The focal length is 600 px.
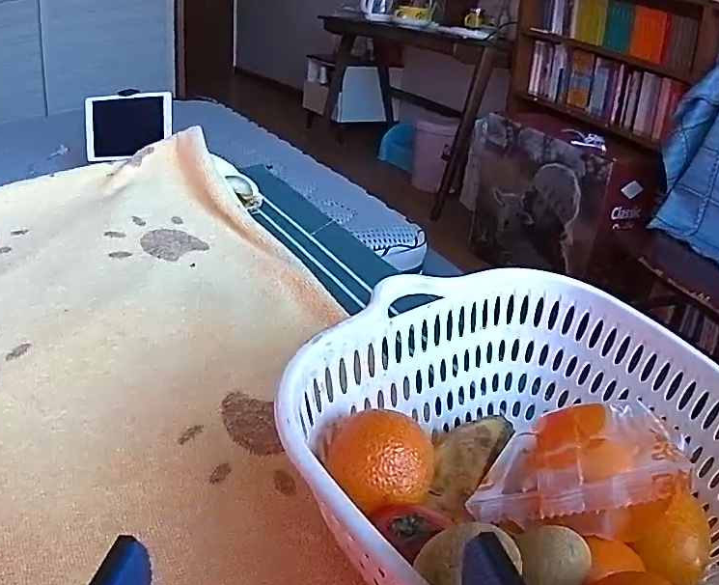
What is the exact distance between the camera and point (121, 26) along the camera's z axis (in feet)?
10.49

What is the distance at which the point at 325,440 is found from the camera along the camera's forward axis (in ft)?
0.62

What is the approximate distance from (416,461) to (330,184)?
1378 millimetres

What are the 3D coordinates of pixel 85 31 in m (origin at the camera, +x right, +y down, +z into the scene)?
(-1.592, -1.655, 3.098)

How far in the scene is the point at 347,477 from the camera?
17.0cm

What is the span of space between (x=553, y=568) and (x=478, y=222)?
2.00m

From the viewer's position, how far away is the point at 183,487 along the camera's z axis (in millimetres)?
213

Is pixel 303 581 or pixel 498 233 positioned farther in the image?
pixel 498 233

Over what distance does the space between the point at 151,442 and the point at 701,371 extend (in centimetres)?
22.9

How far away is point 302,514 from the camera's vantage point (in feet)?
0.70

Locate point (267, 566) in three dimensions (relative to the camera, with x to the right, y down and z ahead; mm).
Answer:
(-31, 95, 190)

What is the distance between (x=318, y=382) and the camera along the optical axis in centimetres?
18.8

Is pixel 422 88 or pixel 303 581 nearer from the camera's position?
pixel 303 581

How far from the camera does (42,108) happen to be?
124.80 inches

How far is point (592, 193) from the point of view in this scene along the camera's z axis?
1.64 metres

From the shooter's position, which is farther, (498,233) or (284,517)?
(498,233)

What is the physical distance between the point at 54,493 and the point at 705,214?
5.325 ft
